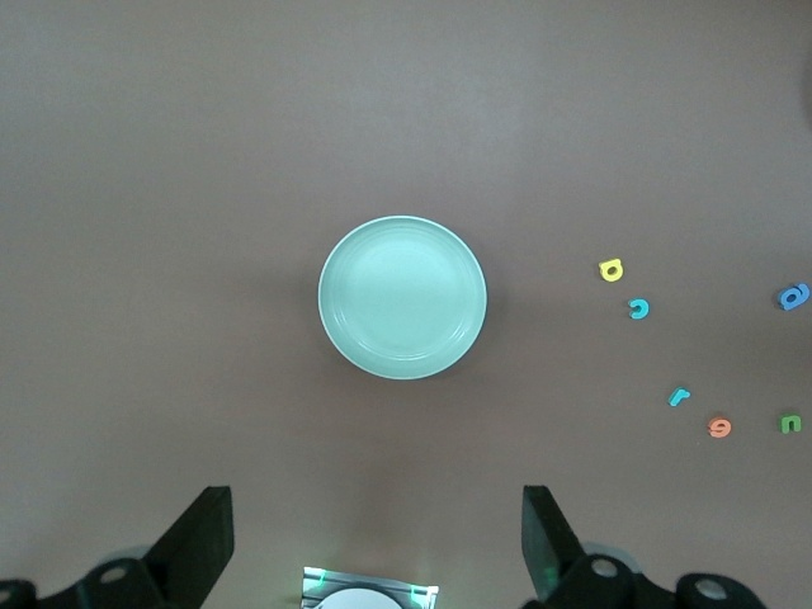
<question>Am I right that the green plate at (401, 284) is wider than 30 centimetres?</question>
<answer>no</answer>
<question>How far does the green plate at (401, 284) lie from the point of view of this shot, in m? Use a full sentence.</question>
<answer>In this image, the depth of the green plate at (401, 284) is roughly 0.596 metres.</answer>
